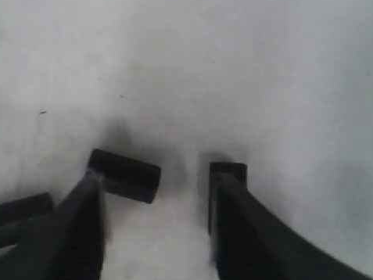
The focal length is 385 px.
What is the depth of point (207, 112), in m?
0.20
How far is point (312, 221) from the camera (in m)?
0.20
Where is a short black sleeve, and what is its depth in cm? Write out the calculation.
Location: (125, 177)
Edge pixels: (87, 166), (158, 186)
Span in the image = sqrt((158 - 87)**2 + (186 - 166)**2) = 74 px
Actual span ~ 3.3 cm
Depth = focal length * actual span / span in the image = 385 * 3.3 / 74 = 17.2 cm
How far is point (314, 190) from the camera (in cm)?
20.0
